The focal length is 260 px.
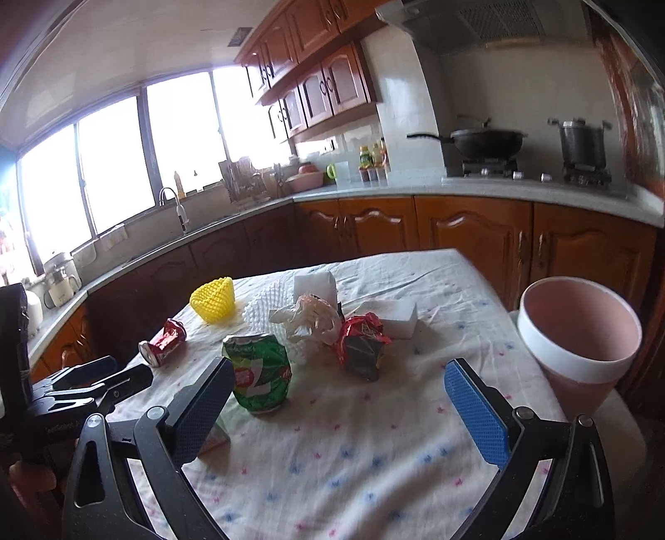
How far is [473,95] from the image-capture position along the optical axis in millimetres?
878

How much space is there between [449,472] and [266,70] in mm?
2224

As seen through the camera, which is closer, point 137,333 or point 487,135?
point 487,135

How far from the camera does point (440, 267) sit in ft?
1.470

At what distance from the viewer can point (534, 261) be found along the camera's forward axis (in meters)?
0.626

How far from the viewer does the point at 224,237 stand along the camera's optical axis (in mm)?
1361

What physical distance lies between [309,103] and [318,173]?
623 mm

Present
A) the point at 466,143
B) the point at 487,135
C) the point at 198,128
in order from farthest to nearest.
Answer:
the point at 198,128 > the point at 466,143 > the point at 487,135

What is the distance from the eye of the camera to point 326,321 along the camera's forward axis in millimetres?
264

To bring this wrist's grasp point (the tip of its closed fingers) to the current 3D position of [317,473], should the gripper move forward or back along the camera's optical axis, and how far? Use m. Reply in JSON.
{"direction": "forward", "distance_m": 0.043}

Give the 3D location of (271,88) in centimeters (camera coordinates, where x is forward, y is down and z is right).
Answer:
(143.4, -145.6, -48.8)

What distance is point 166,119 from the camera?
1.413 metres

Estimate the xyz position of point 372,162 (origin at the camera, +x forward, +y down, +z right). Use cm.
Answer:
(154.1, -80.6, 23.0)

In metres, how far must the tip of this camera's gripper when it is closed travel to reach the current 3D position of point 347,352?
0.123

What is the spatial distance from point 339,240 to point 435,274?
0.976 meters

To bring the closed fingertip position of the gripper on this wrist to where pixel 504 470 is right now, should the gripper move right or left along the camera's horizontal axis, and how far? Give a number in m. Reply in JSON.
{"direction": "right", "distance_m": 0.042}

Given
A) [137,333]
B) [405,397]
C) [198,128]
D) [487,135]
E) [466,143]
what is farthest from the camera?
[198,128]

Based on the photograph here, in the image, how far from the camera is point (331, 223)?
1361 mm

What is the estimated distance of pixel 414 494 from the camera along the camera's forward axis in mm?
136

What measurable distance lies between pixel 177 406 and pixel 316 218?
1452 millimetres

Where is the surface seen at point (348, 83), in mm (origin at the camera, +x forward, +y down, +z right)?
(1108, -1132, 61)

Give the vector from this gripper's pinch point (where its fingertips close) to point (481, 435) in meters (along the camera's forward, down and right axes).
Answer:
(-0.061, 0.017, 0.050)

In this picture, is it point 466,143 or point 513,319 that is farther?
point 466,143

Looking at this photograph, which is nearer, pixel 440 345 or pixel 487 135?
pixel 440 345

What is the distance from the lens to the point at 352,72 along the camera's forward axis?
3.423ft

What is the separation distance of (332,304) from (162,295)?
1262mm

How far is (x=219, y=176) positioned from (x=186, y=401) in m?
2.133
